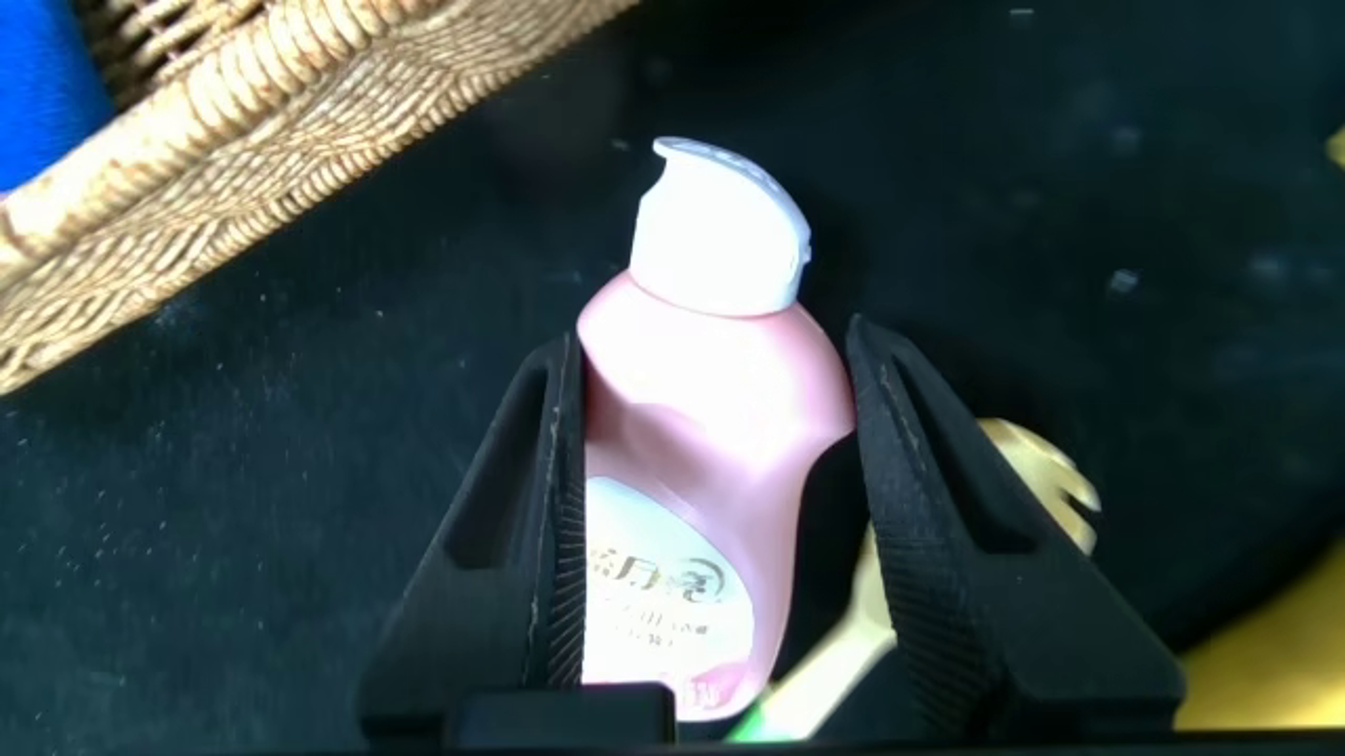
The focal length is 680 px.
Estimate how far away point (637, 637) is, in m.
0.126
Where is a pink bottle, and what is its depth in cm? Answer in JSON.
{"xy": [721, 408], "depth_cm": 11.1}
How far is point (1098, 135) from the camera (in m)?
0.131
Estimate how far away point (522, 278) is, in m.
0.156
